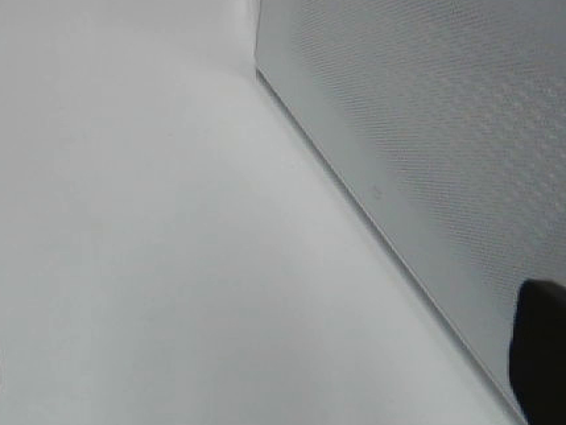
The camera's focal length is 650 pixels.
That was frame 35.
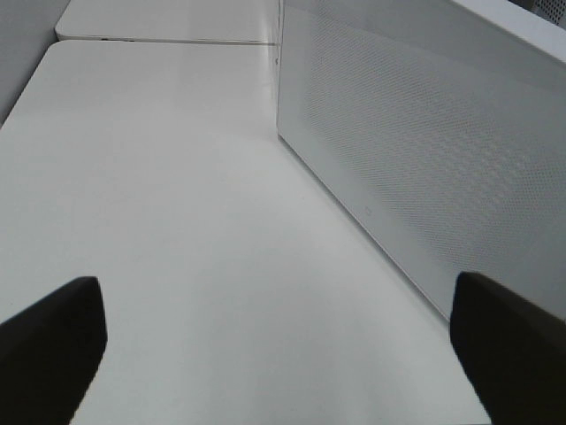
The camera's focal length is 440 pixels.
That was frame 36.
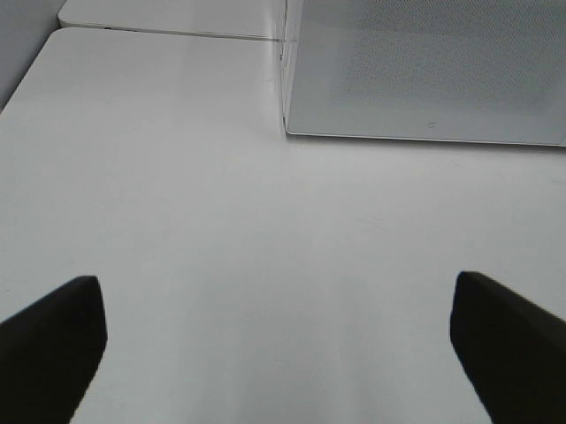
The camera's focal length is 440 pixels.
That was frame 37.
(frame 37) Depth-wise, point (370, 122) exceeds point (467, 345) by 15.0 inches.
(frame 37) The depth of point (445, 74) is 17.6 inches.
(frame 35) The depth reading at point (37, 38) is 20.9 inches.
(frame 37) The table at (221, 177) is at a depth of 18.8 inches.
